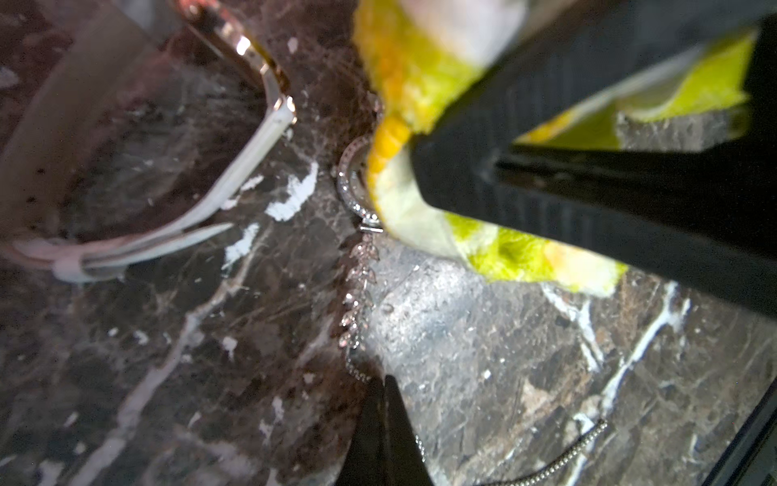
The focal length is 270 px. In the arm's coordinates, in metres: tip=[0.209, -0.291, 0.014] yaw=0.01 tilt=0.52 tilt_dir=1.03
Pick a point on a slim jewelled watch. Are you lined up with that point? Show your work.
Slim jewelled watch: at (351, 185)
Going straight down, the gripper lands at: (379, 384)
Error right in the image ≈ -0.010 m
Error up in the image ≈ 0.067 m
Image right, in the arm's axes = (cos(yaw), sin(yaw)) = (cos(0.01), sin(0.01)) = (1.000, 0.010)
Image up, in the arm's axes = (-sin(yaw), cos(yaw)) = (-0.010, 1.000)
Move = error right × image right + error up × image up = -0.010 × (1.000, 0.010) + 0.067 × (-0.010, 1.000) = (-0.011, 0.067) m
Target = tip + move = (0.209, -0.291) + (-0.011, 0.067) = (0.198, -0.224) m
Length of the move = √((-0.011)² + 0.067²) = 0.068 m
Lined up (within 0.02 m)? 0.068 ≥ 0.02, so no
